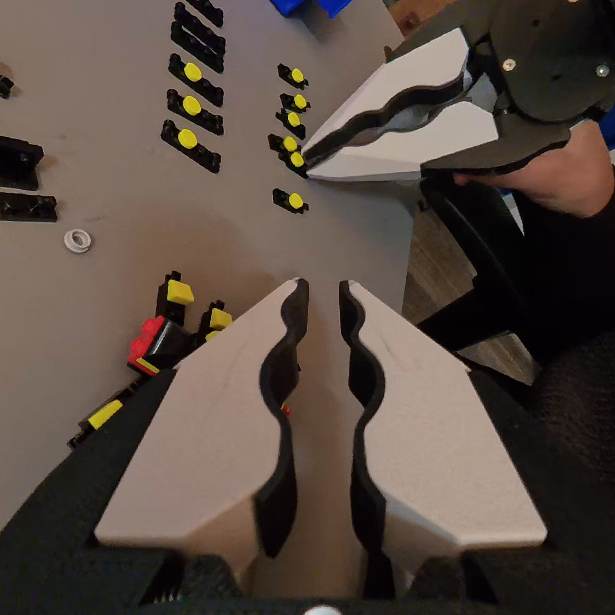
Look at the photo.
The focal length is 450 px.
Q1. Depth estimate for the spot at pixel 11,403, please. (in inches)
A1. approximately 5.1 inches

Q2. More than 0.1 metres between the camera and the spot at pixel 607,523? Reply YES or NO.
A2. NO

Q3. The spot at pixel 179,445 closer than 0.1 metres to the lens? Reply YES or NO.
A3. YES

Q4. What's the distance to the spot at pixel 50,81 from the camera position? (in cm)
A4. approximately 17.1 centimetres

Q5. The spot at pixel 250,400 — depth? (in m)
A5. approximately 0.087 metres

